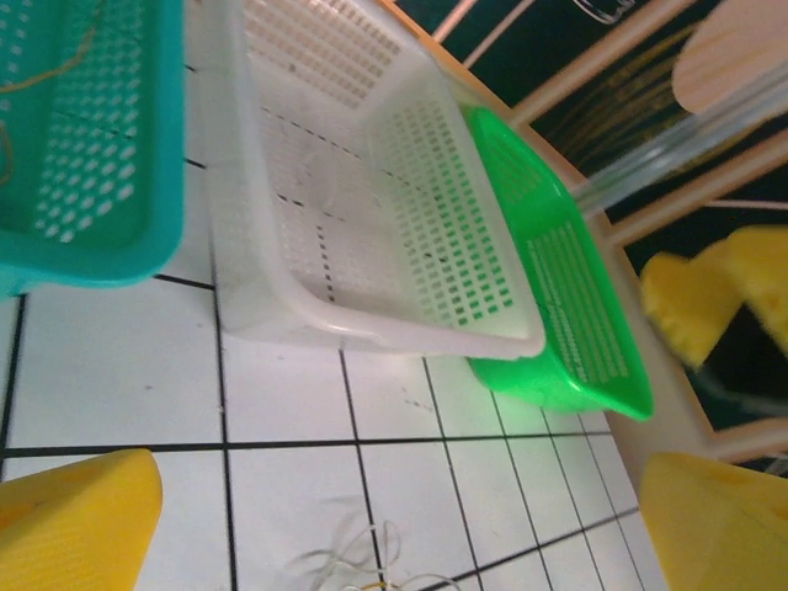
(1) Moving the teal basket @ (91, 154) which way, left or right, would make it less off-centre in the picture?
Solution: right
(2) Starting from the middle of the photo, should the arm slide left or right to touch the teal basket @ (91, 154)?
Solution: left
